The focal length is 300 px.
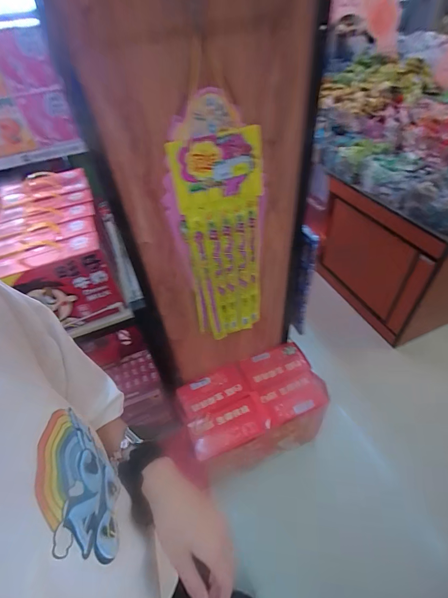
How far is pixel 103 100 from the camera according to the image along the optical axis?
1.717 feet

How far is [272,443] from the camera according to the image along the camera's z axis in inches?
46.73

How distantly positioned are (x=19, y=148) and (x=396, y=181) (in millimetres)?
1966

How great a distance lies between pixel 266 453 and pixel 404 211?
4.149 feet

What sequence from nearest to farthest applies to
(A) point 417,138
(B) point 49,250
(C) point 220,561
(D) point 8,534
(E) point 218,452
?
1. (D) point 8,534
2. (C) point 220,561
3. (B) point 49,250
4. (E) point 218,452
5. (A) point 417,138

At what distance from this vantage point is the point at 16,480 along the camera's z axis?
19.4cm

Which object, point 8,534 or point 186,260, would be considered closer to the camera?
point 8,534

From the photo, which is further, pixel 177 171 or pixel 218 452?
pixel 218 452

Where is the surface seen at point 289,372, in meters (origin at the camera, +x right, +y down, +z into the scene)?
(0.270, 0.301, 1.250)

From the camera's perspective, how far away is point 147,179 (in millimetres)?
617

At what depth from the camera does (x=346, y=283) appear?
6.600 ft

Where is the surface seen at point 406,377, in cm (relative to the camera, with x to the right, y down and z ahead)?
(133.6, 57.4, 222.2)

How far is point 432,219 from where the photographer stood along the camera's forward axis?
4.319ft

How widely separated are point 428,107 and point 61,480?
2.07m

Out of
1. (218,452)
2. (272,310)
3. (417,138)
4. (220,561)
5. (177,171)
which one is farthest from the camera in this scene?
(417,138)

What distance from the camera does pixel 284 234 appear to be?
86.5 centimetres

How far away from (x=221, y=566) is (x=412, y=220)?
1533 mm

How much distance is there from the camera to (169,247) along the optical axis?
0.74 metres

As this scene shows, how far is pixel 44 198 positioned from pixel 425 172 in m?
1.61

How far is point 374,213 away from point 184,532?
1.56 meters

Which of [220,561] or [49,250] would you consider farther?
[49,250]

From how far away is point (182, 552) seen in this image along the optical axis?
0.33 meters

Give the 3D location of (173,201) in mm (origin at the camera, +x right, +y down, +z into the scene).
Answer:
(-109, -209, 654)
